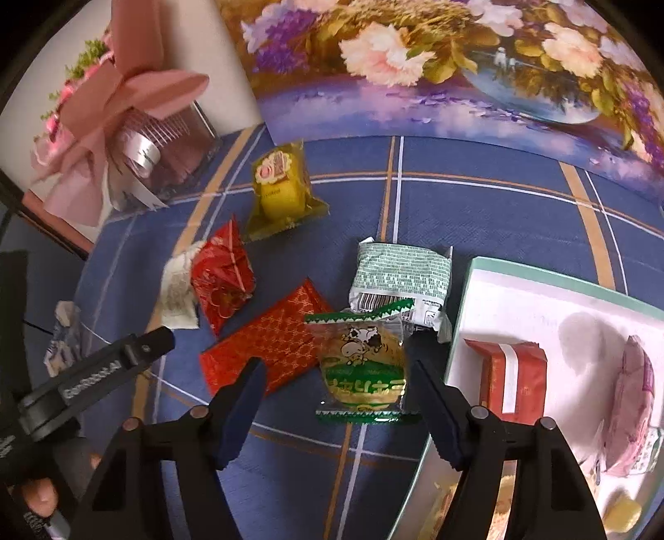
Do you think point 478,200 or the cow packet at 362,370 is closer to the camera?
cow packet at 362,370

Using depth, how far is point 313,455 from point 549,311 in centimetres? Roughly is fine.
20

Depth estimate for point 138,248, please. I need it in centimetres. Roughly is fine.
30

